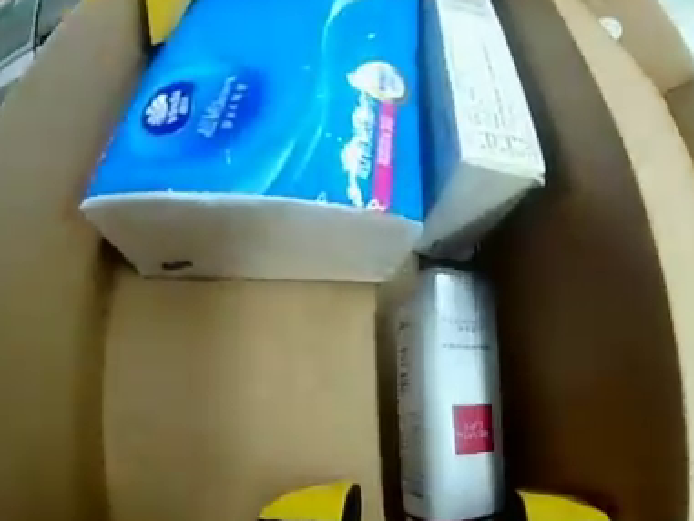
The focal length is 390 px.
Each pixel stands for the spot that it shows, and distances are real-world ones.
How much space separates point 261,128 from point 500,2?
0.424 feet

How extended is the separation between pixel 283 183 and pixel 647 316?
91 mm

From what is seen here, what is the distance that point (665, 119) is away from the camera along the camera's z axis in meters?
0.149

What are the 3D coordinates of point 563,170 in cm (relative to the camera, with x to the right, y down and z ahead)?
(6.2, -2.9, 9.8)

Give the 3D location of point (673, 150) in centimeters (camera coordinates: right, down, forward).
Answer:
(14.6, -6.0, 12.6)

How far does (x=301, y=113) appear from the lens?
0.330 feet

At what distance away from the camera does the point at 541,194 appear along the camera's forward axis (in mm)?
107

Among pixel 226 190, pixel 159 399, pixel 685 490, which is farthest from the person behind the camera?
pixel 159 399

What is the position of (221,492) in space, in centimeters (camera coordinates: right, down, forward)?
(-4.7, 7.6, 11.0)

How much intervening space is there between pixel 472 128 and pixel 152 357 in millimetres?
130

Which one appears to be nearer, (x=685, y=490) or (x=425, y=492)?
(x=685, y=490)

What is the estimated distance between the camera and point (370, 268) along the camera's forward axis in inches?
5.11

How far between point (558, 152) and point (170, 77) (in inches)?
4.79

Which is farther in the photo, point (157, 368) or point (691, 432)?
point (157, 368)

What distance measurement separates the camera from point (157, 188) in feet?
0.291

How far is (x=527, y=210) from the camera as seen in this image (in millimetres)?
113

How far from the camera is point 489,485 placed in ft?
0.312

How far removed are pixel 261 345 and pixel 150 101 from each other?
9.0 centimetres

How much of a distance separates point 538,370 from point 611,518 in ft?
0.162

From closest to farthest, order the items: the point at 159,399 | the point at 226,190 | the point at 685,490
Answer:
the point at 685,490 < the point at 226,190 < the point at 159,399

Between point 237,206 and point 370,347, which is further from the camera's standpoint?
point 370,347

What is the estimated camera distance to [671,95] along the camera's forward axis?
177 millimetres

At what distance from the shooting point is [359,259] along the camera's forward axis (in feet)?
0.402
